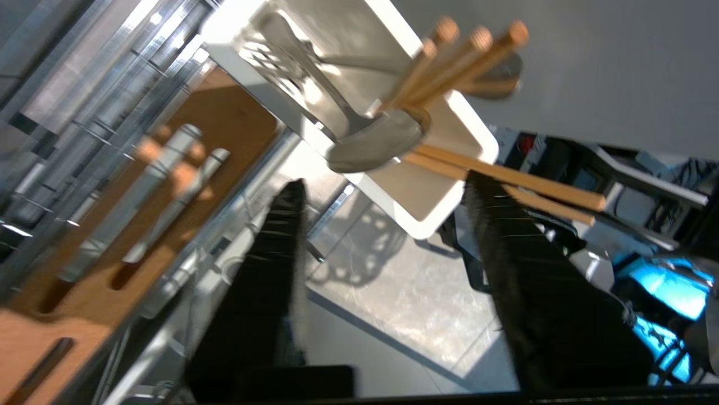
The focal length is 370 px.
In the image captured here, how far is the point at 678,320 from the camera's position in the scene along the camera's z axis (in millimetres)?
1302

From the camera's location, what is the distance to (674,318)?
1.307 m

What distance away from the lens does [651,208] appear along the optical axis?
0.725 metres

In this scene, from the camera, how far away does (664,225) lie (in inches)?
27.81
